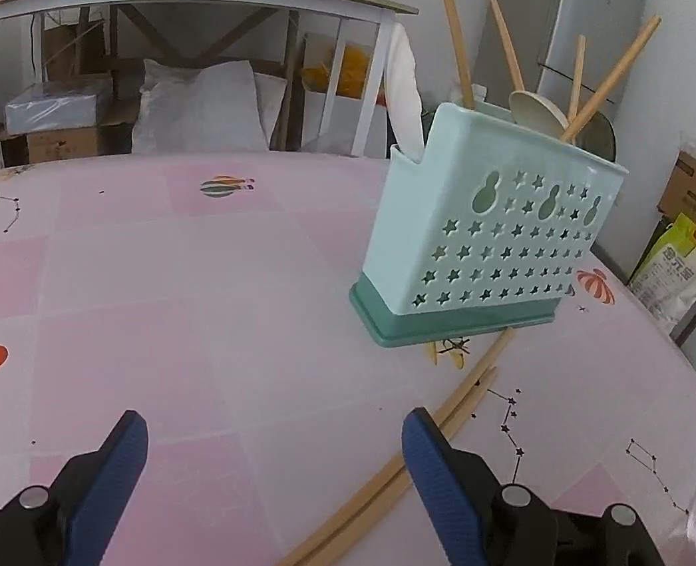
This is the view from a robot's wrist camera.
| viewer distance to the surface at x=308, y=126 (meters) | 1.56 |
| viewer distance to the surface at x=600, y=250 (meters) | 1.94 |
| viewer distance to the surface at x=4, y=451 (meters) | 0.12 |
| viewer distance to the surface at x=245, y=537 (meters) | 0.13 |
| viewer distance to the surface at x=319, y=97 (meters) | 1.54 |
